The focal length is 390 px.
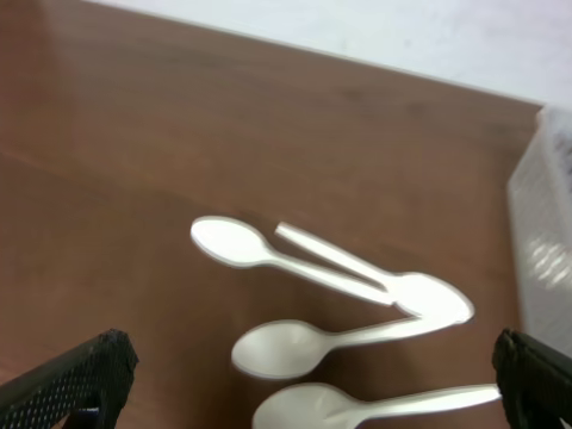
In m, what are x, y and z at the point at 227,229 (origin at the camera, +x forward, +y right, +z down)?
(0.319, -0.047, 0.012)

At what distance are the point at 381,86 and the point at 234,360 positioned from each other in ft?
1.392

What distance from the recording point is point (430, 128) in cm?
47.2

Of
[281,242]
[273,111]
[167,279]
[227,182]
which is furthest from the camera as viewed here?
[273,111]

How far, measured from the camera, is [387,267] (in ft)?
1.053

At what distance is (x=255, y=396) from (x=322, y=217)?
0.164 meters

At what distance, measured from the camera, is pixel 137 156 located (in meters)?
0.385

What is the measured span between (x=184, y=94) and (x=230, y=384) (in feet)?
1.125

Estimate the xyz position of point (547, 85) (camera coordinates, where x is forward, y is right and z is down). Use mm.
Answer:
(530, 377, -187)

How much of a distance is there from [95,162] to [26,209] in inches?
2.83

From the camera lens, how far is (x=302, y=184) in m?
0.380

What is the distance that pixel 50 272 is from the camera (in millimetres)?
292

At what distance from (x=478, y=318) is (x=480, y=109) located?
34.0 centimetres

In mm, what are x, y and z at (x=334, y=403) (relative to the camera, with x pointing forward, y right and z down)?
(241, 31, 119)

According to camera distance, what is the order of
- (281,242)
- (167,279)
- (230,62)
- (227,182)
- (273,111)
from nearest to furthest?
1. (167,279)
2. (281,242)
3. (227,182)
4. (273,111)
5. (230,62)

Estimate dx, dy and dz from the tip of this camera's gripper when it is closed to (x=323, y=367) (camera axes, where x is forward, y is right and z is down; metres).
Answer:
(0.165, 0.020, 0.070)

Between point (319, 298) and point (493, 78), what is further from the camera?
point (493, 78)

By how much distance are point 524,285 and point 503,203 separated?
0.111 metres

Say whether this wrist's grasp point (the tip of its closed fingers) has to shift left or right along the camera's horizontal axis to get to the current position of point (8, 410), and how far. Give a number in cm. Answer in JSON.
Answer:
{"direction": "left", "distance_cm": 4.9}

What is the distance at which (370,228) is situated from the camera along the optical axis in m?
0.349

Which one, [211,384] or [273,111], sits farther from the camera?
[273,111]

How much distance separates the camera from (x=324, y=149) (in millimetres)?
421

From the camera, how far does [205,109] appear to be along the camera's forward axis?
45.2 cm

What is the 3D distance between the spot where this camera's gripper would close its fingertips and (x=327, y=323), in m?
0.194

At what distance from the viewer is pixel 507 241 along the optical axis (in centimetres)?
35.4

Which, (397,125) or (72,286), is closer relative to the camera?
(72,286)

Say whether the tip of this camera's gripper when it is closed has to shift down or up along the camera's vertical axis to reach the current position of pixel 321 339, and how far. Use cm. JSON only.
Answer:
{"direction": "down", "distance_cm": 5.3}
